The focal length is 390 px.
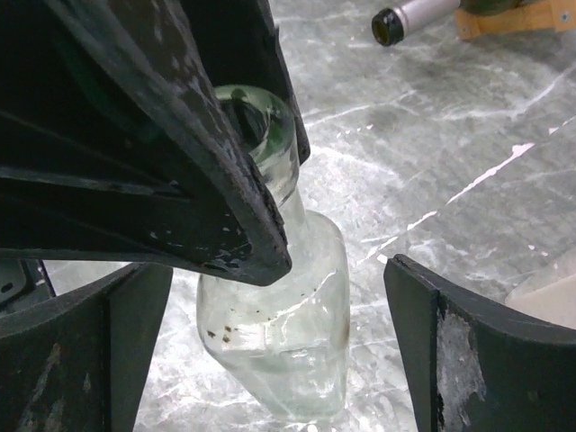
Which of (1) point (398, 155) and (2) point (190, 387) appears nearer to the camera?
(2) point (190, 387)

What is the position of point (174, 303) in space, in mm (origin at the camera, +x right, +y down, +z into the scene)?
(-96, 74, 331)

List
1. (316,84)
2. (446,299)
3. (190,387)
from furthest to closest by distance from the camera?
(316,84), (190,387), (446,299)

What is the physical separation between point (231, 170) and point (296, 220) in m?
0.042

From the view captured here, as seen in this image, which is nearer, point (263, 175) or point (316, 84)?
point (263, 175)

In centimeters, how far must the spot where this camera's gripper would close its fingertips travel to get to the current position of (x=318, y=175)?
21.8

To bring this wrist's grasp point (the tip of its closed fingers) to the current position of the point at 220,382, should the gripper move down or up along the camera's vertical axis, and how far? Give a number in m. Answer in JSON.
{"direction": "down", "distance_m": 0.112}

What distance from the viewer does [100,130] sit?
0.060 m

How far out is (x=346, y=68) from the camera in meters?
0.397

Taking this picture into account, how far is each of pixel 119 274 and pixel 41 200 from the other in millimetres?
55

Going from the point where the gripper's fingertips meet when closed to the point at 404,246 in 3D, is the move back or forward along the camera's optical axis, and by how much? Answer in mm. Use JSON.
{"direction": "forward", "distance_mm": 178}

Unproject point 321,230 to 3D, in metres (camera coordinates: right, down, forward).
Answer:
(0.011, 0.005, 0.133)

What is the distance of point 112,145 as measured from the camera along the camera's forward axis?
2.43 inches

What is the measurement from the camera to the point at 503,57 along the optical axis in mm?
384

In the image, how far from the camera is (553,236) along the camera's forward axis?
0.318 m

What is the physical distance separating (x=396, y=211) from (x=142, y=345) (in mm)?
262

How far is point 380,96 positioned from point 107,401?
1.164ft

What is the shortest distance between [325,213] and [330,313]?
0.220m

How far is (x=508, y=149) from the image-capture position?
1.144 ft

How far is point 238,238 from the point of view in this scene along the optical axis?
0.078 meters

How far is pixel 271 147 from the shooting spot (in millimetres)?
77

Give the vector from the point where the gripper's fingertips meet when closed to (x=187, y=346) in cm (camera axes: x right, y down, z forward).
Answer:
(-7.7, 8.7, 16.8)

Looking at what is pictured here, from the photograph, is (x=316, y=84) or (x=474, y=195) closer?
(x=474, y=195)

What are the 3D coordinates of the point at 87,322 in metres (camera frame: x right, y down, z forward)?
(-0.046, 0.024, 0.090)

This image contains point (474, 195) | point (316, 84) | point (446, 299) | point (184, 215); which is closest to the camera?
point (184, 215)

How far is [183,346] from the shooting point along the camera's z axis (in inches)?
12.49

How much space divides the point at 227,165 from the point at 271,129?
2.1cm
